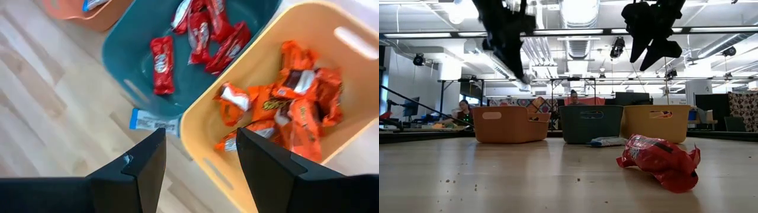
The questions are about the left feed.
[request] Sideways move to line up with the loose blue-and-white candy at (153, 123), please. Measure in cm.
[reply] Around 6.4 cm left.
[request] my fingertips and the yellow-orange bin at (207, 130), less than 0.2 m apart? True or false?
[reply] true
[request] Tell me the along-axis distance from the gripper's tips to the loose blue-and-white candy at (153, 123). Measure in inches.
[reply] Approximately 6.6 in.
